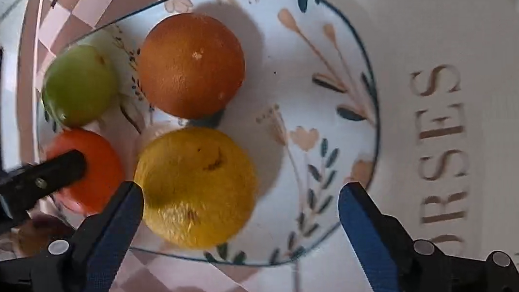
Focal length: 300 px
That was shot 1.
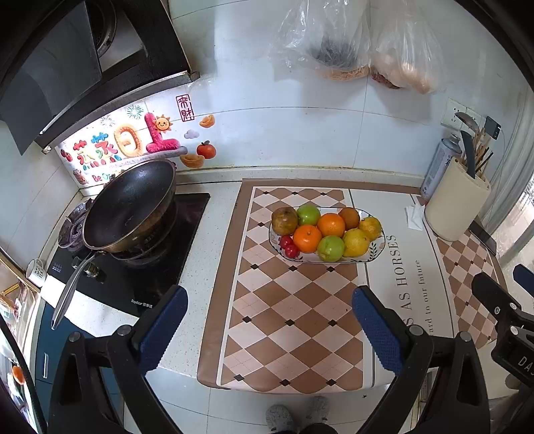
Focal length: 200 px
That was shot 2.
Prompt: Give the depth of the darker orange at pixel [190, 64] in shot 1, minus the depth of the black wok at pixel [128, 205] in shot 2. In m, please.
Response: -0.369 m

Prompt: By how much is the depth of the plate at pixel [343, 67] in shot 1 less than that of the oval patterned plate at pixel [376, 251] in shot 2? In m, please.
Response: 0.277 m

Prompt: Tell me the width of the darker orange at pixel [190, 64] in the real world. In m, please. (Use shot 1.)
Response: 0.053 m

